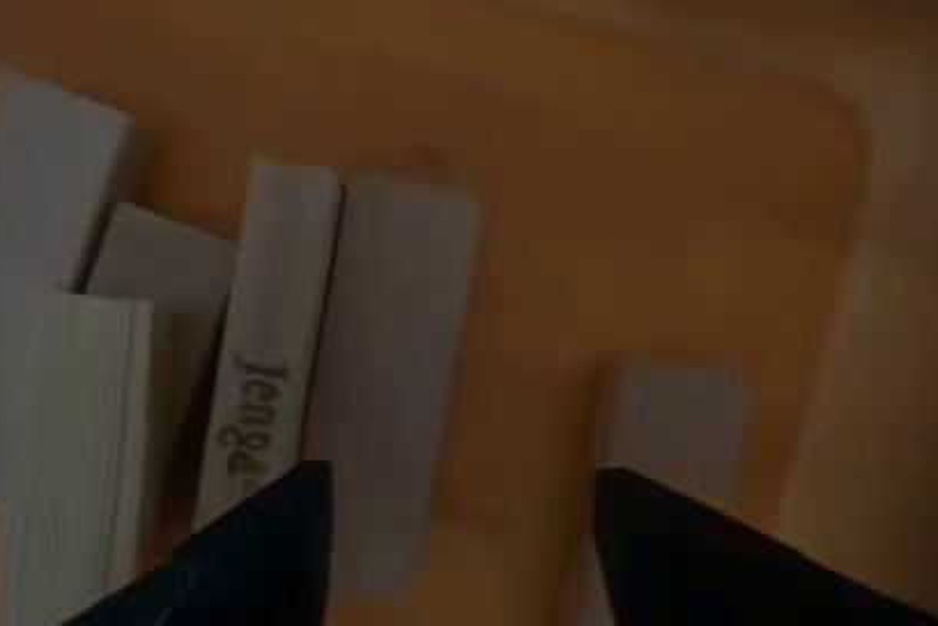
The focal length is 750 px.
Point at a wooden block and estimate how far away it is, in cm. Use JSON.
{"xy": [410, 224], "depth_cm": 13.3}
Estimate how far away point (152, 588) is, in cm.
6.7
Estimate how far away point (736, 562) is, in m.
0.073
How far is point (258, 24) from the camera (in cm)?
14.7
